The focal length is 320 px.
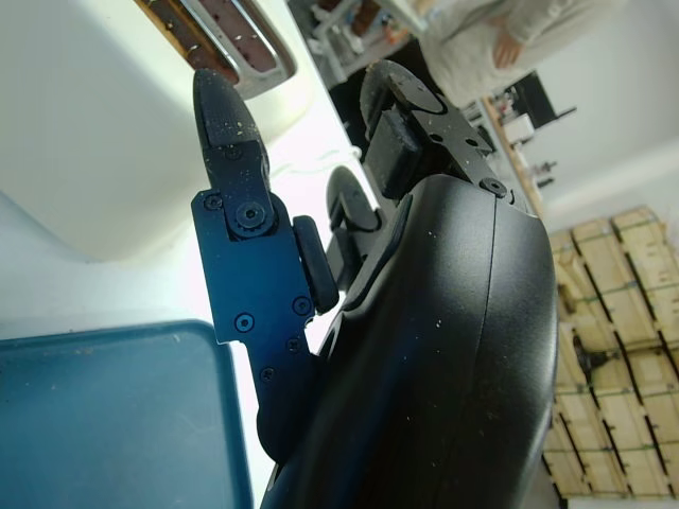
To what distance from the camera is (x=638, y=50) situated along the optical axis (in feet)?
8.64

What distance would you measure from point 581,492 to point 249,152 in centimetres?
352.8

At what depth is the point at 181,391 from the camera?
215mm

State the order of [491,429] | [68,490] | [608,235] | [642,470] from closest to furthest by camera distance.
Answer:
[491,429], [68,490], [642,470], [608,235]

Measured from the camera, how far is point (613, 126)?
275.6 cm

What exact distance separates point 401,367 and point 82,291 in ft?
0.72

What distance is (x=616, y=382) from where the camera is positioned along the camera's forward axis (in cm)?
229.8

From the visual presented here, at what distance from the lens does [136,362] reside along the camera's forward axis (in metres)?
0.20

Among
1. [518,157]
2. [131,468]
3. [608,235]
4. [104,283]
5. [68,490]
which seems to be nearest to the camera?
[68,490]

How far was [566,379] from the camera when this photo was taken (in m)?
2.49

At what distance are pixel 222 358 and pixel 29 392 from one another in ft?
0.36

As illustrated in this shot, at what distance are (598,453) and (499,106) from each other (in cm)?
314.0

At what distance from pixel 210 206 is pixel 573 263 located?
338.9 cm

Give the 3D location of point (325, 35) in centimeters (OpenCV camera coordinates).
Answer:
(-2.6, -183.7, 273.5)

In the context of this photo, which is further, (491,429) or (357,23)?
(357,23)

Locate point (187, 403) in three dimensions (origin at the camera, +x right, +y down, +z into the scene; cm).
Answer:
(-9.5, 10.5, 21.5)

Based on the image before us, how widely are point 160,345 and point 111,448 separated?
6.2 cm

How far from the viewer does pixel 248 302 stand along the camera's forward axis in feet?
0.24

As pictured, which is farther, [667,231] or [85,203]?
[667,231]

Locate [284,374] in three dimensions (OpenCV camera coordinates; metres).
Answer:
(-0.009, 0.027, 0.069)

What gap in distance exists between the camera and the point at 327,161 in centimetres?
51.6

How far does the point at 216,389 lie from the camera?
232 mm

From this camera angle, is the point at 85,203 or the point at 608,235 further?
the point at 608,235
